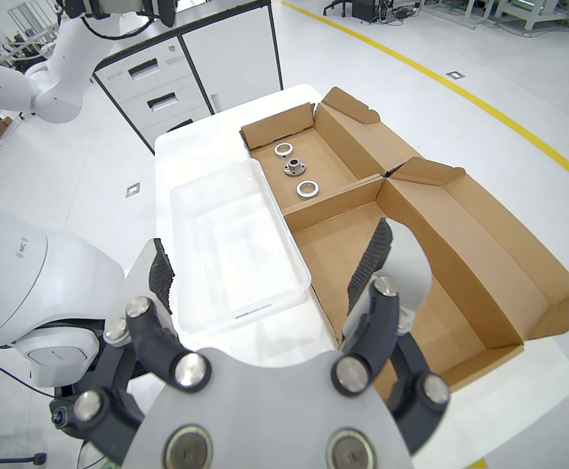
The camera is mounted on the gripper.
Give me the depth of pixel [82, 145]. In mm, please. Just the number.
2275
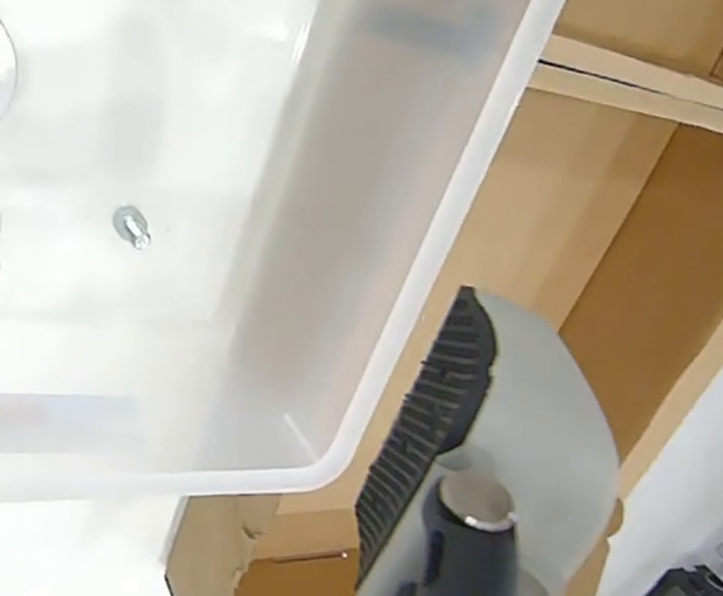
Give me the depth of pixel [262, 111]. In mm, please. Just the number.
261
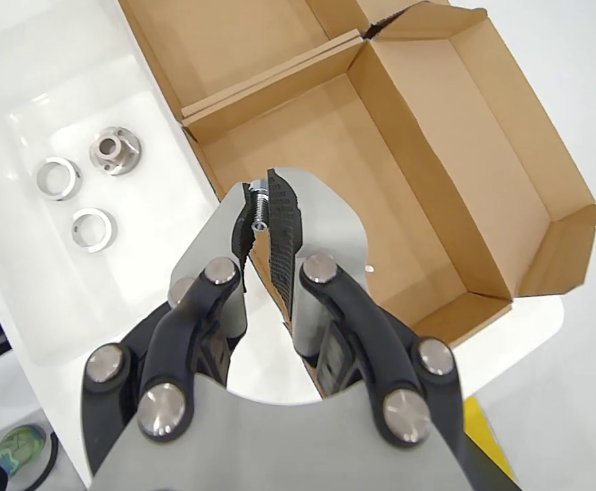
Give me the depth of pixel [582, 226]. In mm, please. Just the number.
420
